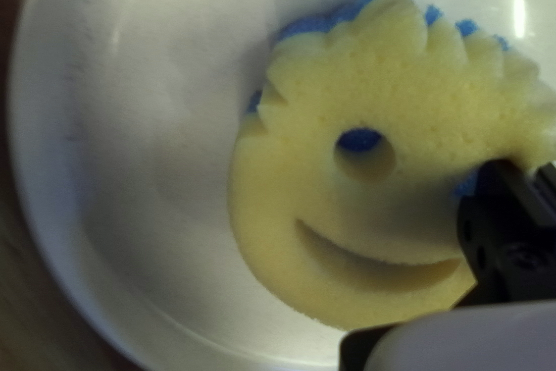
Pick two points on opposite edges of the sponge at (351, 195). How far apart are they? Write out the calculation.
Physical span ≈ 10.0 cm
Edge pixels: (277, 296), (475, 28)
Span in pixels = √((475 − 277)² + (296 − 28)²) = 333 px
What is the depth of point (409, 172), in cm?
14.8
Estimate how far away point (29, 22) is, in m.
0.13
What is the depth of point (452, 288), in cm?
16.7
